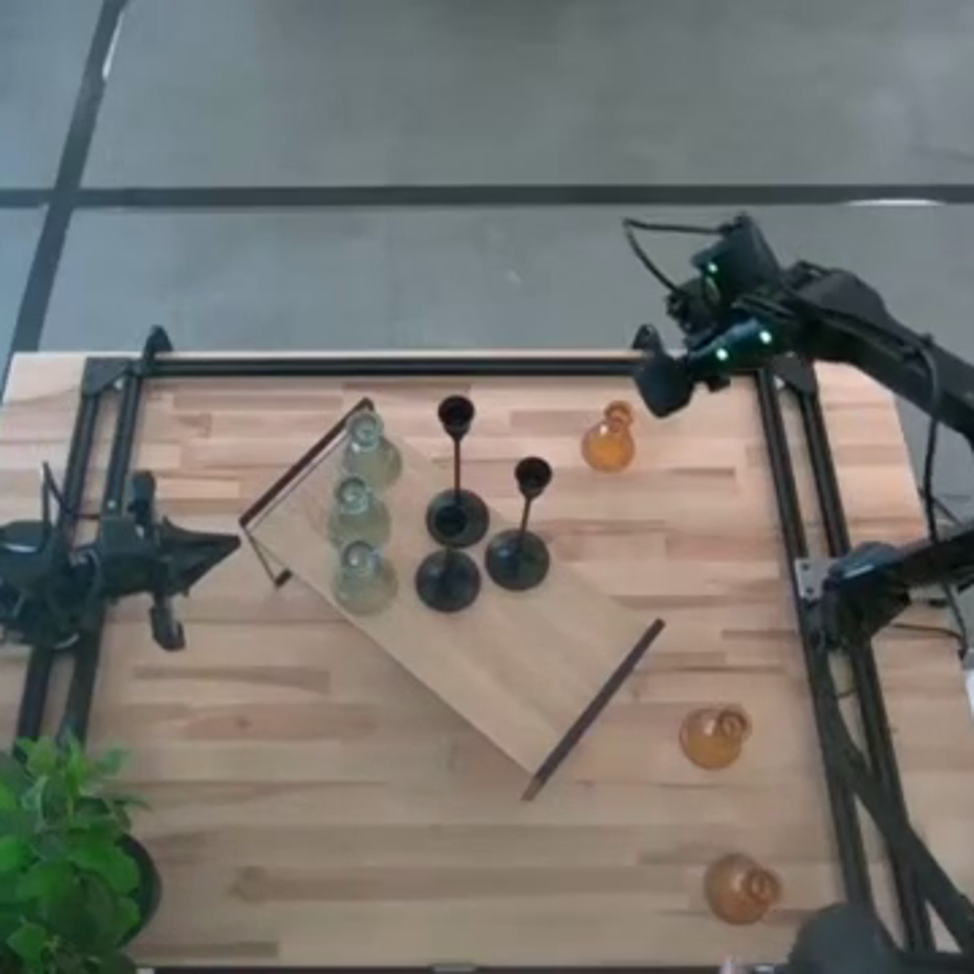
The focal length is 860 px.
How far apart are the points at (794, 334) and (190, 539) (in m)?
0.611
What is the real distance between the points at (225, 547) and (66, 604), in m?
0.164
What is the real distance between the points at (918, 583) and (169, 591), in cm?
73.7
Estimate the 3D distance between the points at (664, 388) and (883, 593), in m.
0.310
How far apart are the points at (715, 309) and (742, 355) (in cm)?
6.6
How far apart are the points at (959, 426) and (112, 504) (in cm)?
75.0
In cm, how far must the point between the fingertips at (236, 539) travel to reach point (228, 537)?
1.0
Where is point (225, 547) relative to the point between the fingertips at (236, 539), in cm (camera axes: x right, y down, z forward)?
-0.9, 0.8, -1.2
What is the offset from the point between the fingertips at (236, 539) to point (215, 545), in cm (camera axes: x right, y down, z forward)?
-1.9, 0.5, -1.3
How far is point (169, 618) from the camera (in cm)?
83.3
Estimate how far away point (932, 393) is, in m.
0.700
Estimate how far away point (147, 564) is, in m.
0.881
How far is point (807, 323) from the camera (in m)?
0.756
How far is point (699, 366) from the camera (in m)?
0.911
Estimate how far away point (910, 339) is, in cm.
72.4
